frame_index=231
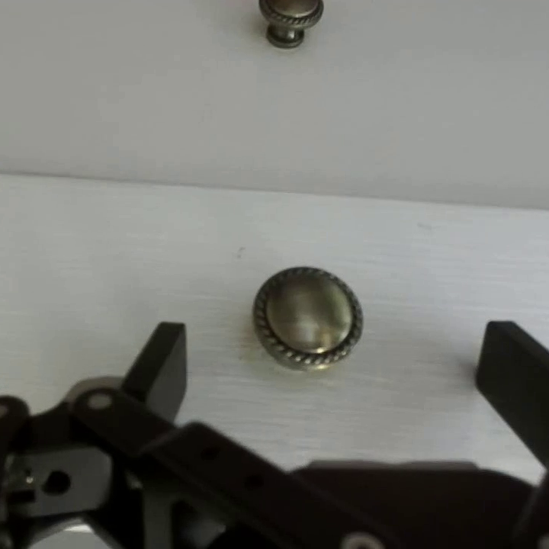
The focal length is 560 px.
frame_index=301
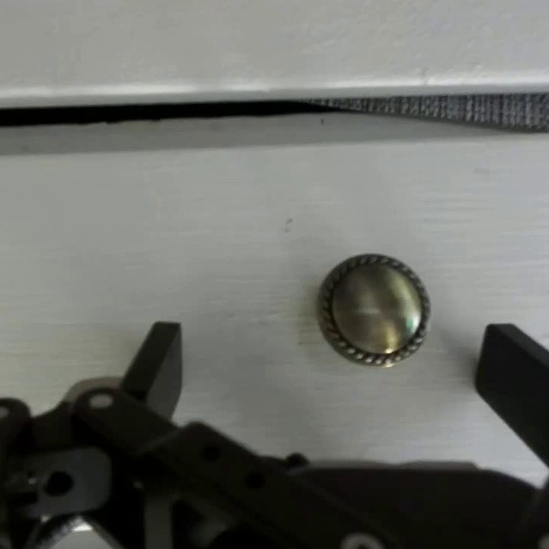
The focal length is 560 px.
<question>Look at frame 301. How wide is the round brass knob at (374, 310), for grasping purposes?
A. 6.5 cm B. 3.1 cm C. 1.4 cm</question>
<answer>B</answer>
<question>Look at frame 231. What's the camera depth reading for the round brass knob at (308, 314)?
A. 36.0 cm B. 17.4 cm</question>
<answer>B</answer>
